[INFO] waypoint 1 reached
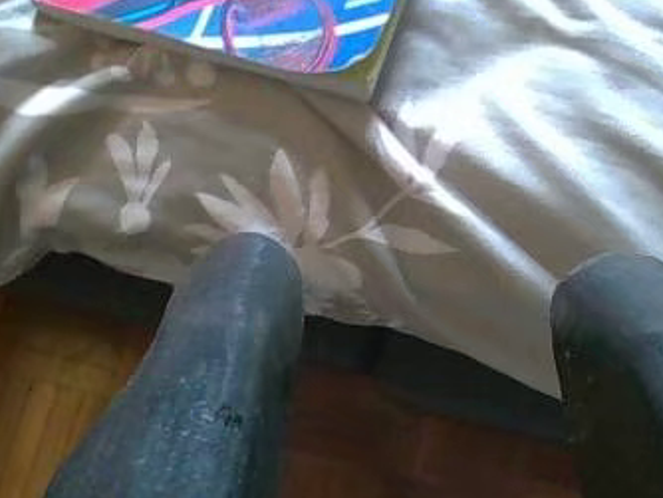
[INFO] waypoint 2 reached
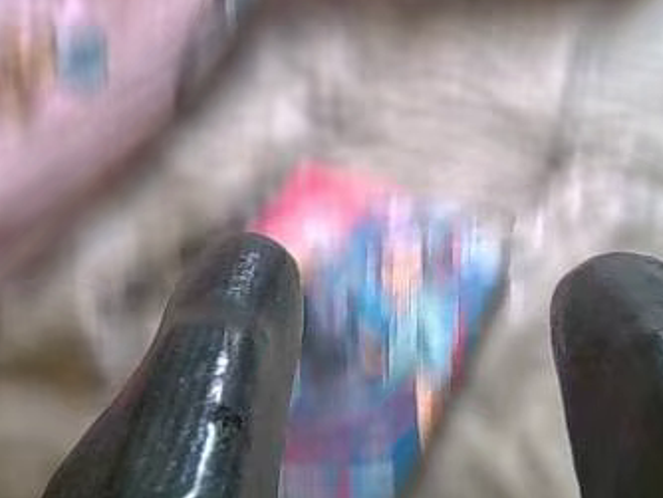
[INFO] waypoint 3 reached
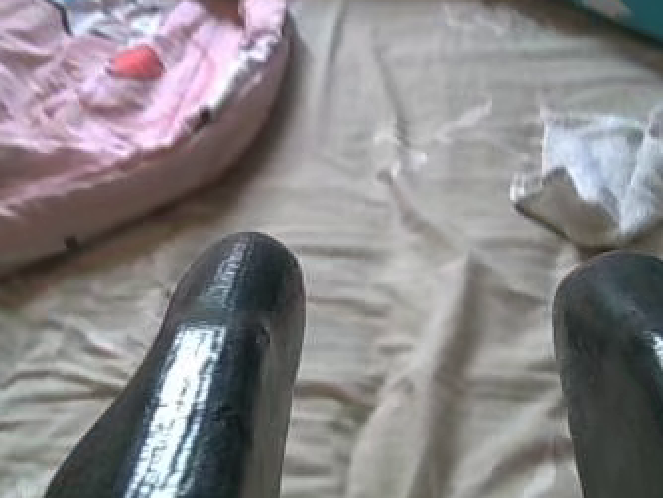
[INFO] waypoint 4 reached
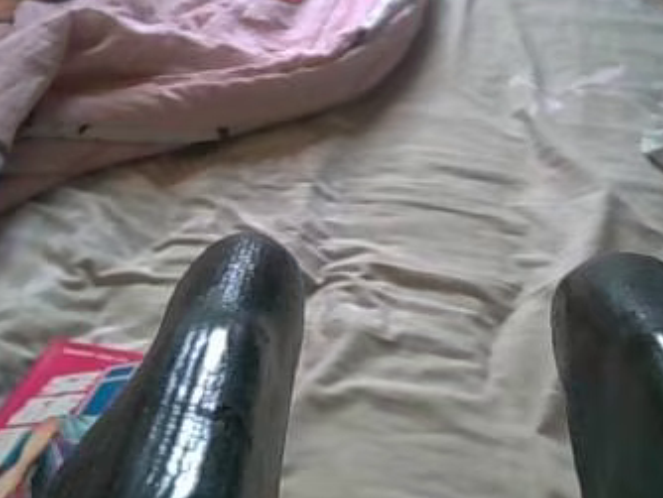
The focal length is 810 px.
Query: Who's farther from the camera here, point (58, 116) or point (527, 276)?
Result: point (58, 116)
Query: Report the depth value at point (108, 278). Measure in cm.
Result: 62 centimeters
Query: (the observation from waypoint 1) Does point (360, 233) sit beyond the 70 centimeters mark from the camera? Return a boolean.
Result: false
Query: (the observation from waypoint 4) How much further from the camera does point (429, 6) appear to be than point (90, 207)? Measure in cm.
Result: 23 centimeters
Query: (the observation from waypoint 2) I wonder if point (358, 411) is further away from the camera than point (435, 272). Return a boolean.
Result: false
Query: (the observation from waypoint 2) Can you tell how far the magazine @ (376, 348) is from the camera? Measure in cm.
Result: 43 centimeters
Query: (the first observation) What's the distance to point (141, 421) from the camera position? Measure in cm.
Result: 6 centimeters
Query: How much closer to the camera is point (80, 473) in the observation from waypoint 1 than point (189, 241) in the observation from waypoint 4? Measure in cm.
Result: 58 centimeters
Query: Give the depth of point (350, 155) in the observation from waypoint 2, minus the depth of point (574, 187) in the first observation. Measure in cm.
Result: 24 centimeters
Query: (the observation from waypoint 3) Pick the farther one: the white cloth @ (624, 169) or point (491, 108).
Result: point (491, 108)
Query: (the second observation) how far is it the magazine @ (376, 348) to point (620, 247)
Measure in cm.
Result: 18 centimeters
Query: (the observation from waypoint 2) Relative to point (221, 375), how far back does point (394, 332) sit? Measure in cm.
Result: 37 centimeters
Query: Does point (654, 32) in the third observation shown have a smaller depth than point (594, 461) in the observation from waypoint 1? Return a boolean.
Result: false
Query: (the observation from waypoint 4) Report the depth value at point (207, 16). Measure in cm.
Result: 87 centimeters
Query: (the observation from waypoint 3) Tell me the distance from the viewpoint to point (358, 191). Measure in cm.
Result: 71 centimeters
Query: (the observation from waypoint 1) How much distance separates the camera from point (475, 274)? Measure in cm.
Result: 32 centimeters
